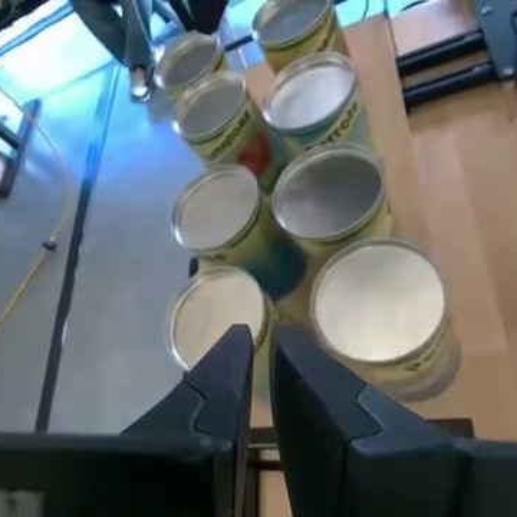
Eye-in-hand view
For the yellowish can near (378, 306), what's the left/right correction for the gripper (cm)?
right: 7.3 cm
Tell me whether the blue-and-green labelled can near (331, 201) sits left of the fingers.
no
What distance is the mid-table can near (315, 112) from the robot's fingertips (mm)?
245 mm
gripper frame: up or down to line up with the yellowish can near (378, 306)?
down
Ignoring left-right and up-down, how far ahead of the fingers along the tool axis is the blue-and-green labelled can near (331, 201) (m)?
0.178 m
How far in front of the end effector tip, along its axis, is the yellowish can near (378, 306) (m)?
0.121 m
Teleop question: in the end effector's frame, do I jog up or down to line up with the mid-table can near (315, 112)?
up
